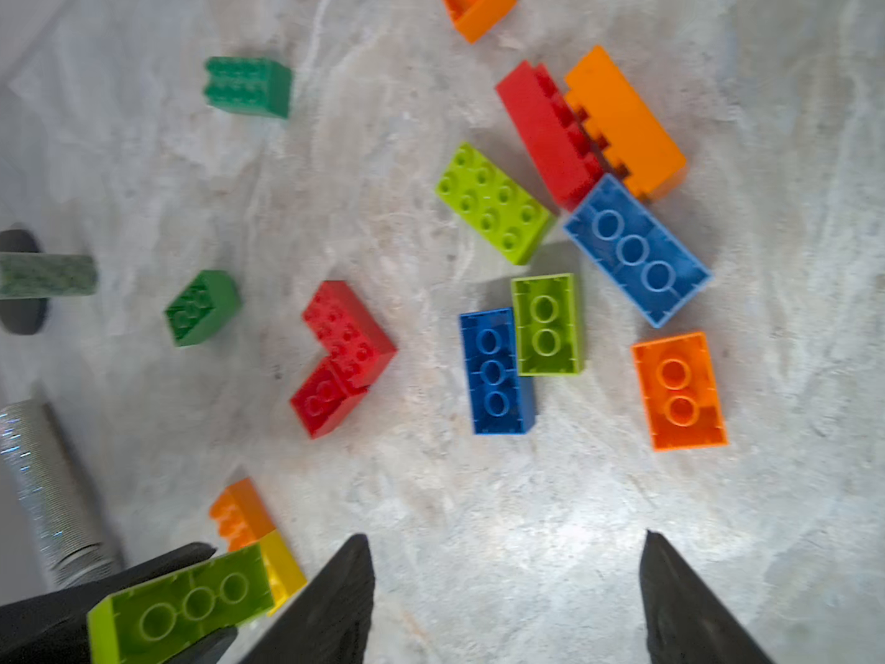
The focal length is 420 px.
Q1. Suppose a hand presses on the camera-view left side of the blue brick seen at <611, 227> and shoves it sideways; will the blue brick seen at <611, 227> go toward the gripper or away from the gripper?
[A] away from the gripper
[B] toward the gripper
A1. A

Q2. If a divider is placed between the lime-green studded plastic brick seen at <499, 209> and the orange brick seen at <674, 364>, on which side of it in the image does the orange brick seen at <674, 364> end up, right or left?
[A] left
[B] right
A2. B

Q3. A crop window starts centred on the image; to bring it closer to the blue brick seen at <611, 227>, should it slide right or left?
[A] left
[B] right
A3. B

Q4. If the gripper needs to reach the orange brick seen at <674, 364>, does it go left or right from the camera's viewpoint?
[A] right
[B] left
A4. A

